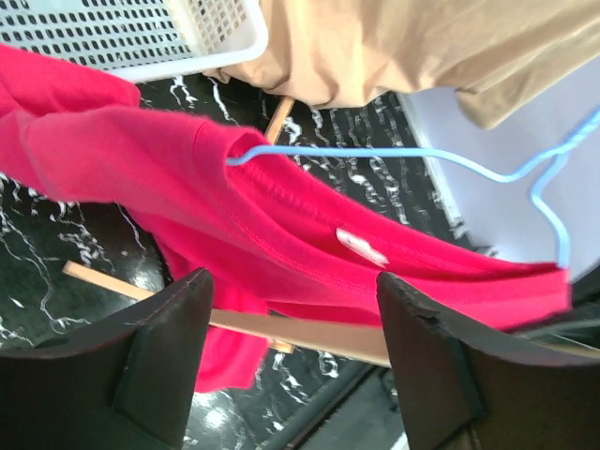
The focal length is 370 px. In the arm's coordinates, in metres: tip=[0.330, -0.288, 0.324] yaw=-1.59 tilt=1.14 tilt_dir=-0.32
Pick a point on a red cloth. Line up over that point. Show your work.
Red cloth: at (257, 222)
Spot straight below the gripper: (141, 286)
Gap right in the picture ≈ 0.008 m
Gap up in the picture ≈ 0.032 m
Picture right, in the arm's axes = (cos(yaw), sin(yaw)) = (cos(-1.59), sin(-1.59)) = (-0.019, -1.000)
Picture up, in the arm's axes = (-sin(yaw), cos(yaw)) = (1.000, -0.019)
Move = gap right · picture right + gap up · picture up = 0.008 · (-0.019, -1.000) + 0.032 · (1.000, -0.019) = (0.032, -0.009) m
Target = tip + move = (0.330, -0.288) + (0.032, -0.009) = (0.362, -0.297) m
Distance to move = √(0.032² + (-0.009)²) = 0.033 m
Lined up before moving (within 0.02 m)? 0.033 ≥ 0.02, so no
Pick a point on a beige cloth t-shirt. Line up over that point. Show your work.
Beige cloth t-shirt: at (336, 52)
Spot straight below the gripper: (141, 286)
Gap right in the picture ≈ 0.188 m
Gap up in the picture ≈ 0.306 m
Picture right, in the arm's axes = (cos(yaw), sin(yaw)) = (cos(-1.59), sin(-1.59)) = (-0.019, -1.000)
Picture up, in the arm's axes = (-sin(yaw), cos(yaw)) = (1.000, -0.019)
Move = gap right · picture right + gap up · picture up = 0.188 · (-0.019, -1.000) + 0.306 · (1.000, -0.019) = (0.302, -0.194) m
Target = tip + move = (0.330, -0.288) + (0.302, -0.194) = (0.632, -0.482) m
Distance to move = √(0.302² + (-0.194)²) = 0.359 m
Lined up before moving (within 0.02 m)? 0.359 ≥ 0.02, so no
